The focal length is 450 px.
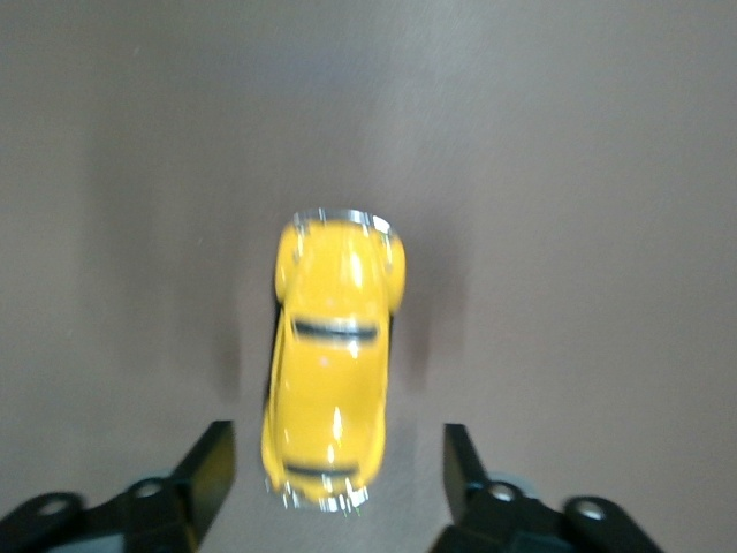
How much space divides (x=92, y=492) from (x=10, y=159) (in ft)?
0.41

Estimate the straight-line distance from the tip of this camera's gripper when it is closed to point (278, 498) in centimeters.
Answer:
3.9

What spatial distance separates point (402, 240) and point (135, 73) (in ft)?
0.38

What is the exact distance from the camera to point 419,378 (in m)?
0.18

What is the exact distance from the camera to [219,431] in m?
0.14

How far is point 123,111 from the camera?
0.16 m

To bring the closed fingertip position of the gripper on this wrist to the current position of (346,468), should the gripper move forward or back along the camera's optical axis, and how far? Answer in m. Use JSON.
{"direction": "back", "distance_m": 0.019}

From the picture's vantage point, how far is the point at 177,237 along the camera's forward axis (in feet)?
0.55

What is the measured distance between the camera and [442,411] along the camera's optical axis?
0.589 ft

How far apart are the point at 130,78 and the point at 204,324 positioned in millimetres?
94

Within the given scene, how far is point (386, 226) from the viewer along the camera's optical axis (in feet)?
0.57

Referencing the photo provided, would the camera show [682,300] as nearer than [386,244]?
No

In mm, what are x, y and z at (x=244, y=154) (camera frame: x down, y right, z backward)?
(-46, -48, -167)

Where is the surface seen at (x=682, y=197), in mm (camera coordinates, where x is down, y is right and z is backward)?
(-34, 129, -184)

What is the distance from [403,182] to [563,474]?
138mm

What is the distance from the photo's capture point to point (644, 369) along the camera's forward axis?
187mm

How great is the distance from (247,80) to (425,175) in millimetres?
76

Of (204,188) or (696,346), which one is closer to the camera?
(204,188)

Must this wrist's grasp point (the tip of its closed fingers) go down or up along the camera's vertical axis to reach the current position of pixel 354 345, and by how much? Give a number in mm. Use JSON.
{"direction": "up", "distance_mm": 39}

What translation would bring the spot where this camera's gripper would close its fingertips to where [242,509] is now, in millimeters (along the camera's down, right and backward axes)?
(31, -40, -9)

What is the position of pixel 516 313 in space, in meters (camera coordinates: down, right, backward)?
(0.014, 0.059, -0.180)

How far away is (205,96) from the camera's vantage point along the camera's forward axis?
0.17m

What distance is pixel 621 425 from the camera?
0.614ft

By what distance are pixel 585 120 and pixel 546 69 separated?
26 mm

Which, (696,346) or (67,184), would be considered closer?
(67,184)
